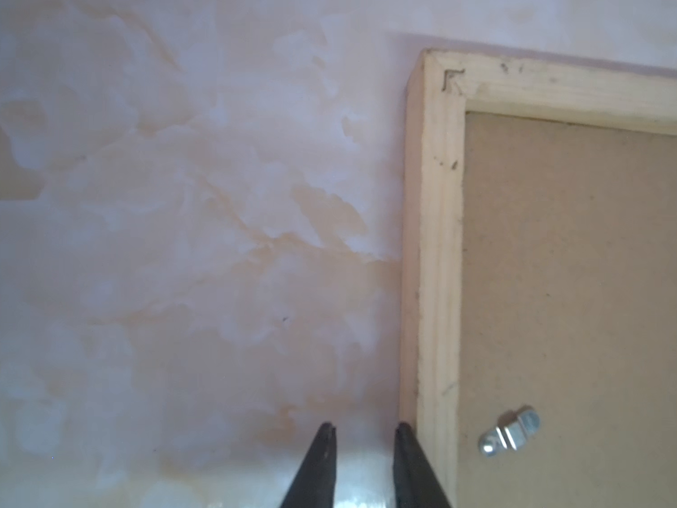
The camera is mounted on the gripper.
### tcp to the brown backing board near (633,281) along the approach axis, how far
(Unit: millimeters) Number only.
37

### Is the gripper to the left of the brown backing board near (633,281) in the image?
yes

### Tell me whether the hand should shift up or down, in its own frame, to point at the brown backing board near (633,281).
up

